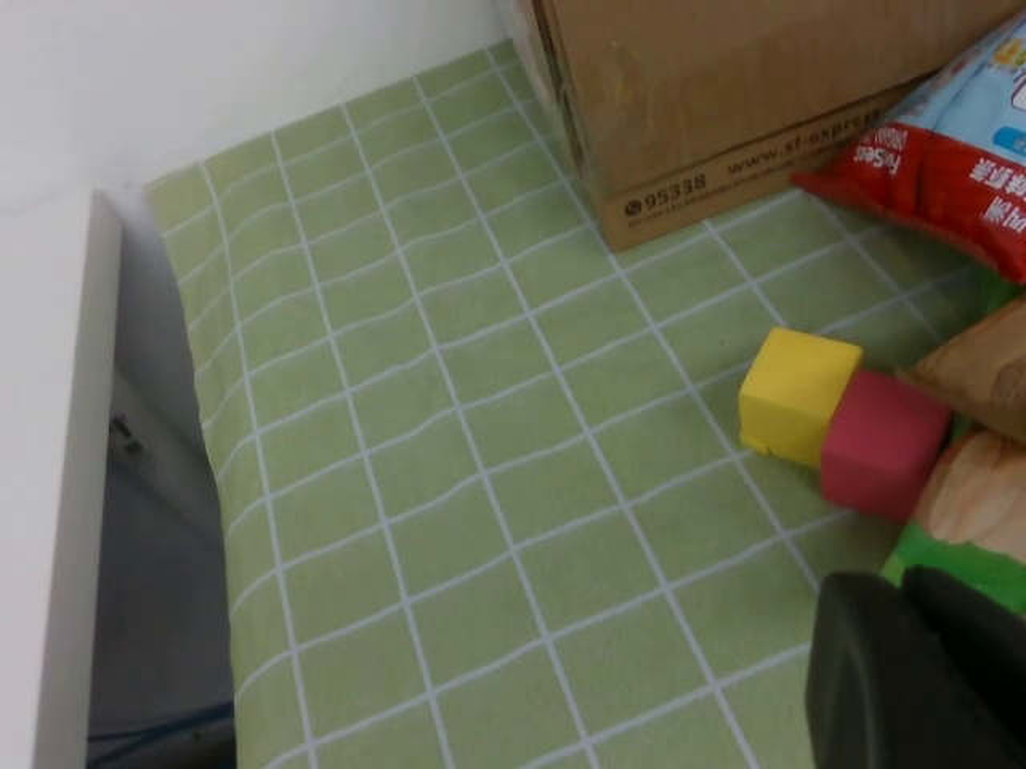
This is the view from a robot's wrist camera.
What size is the yellow cube located at (x=797, y=393) along its longest edge?
=> 50 mm
Any idea how wide the yellow cube located at (x=797, y=393) is?
=> 35 mm
How far off is the red cube located at (x=882, y=442) from whoever took this picture?
=> 338 mm
